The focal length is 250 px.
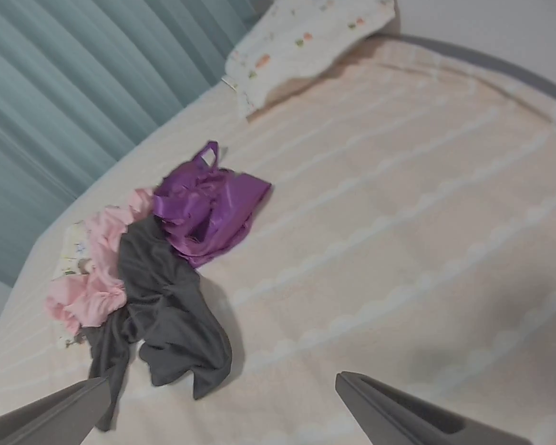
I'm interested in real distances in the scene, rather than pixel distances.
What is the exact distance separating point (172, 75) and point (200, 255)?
1363 mm

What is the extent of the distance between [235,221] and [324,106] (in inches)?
12.24

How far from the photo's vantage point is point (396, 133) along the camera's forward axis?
1.142ft

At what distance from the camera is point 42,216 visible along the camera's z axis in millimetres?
1380

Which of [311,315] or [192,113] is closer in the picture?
[311,315]

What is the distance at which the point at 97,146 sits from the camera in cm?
128.3

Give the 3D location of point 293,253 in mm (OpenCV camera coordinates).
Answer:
(18, 35, 284)

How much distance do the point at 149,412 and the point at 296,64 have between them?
683mm

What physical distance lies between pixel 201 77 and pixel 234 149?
110.5 centimetres

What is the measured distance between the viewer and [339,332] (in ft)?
0.68

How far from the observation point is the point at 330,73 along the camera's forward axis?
1.846 feet

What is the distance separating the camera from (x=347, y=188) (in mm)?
316

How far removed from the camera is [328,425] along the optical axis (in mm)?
157

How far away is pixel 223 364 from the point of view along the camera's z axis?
20.4 cm

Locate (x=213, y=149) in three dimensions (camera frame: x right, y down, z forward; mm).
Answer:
(-130, -158, 509)

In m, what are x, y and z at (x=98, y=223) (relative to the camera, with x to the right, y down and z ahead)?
(-0.325, -0.006, 0.377)

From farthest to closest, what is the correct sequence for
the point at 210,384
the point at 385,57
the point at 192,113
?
the point at 192,113, the point at 385,57, the point at 210,384

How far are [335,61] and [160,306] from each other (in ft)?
2.02

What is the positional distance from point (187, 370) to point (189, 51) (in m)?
1.53

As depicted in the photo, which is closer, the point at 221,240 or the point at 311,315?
the point at 311,315

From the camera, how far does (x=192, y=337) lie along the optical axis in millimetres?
230

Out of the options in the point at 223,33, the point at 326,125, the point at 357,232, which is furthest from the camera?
the point at 223,33

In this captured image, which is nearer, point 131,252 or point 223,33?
point 131,252
